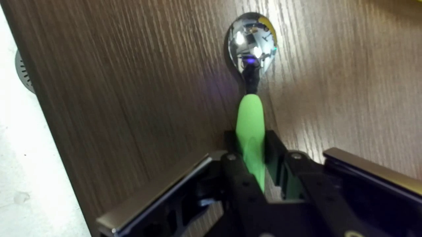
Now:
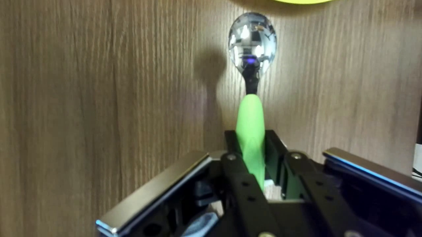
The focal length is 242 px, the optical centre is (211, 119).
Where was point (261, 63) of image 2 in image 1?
moved
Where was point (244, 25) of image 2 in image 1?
moved
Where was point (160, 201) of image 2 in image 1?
on the gripper
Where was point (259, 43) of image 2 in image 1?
moved
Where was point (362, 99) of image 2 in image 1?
out of view
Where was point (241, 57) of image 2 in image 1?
moved
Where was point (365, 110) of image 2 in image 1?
out of view
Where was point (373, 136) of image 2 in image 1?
out of view
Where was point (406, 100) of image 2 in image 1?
out of view
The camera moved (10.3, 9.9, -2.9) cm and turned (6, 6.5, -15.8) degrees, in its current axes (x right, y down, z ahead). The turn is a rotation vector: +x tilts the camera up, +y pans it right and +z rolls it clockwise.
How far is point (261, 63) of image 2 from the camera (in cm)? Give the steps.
Match in image 1: it moved, so can't triangulate
Depth ≈ 15.7 cm
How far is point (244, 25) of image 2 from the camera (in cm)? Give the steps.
Match in image 1: it moved, so can't triangulate
Depth ≈ 15.4 cm
